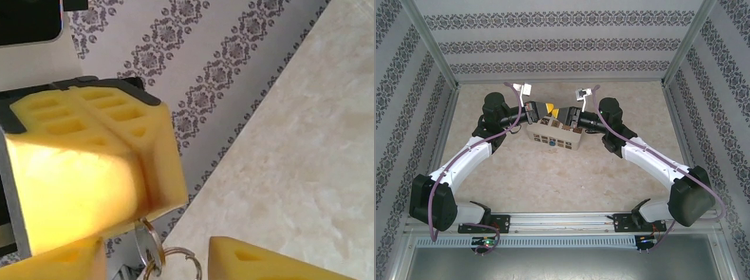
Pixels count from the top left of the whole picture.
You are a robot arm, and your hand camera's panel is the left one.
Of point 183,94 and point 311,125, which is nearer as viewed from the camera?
point 311,125

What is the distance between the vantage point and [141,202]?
0.089 meters

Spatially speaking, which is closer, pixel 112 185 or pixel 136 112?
pixel 112 185

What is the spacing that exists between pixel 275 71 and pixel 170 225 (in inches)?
15.05

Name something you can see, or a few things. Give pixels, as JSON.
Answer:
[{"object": "key", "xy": [151, 232]}]

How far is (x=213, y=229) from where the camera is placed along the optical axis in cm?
61.3

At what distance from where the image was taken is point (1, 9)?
0.453ft

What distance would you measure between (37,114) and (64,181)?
0.031 meters

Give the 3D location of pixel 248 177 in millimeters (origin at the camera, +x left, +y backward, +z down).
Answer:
(-97, -616, 58)

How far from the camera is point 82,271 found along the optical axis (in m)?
0.072

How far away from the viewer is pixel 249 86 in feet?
2.535

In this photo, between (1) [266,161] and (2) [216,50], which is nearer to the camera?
(1) [266,161]

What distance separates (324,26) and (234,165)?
297mm

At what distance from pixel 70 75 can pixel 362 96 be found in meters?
0.459

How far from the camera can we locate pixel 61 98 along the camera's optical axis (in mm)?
124

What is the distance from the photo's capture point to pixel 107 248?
752mm

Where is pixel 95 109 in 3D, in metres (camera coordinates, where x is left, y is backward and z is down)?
(0.029, -0.115, -0.010)

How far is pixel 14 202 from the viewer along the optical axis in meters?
0.105
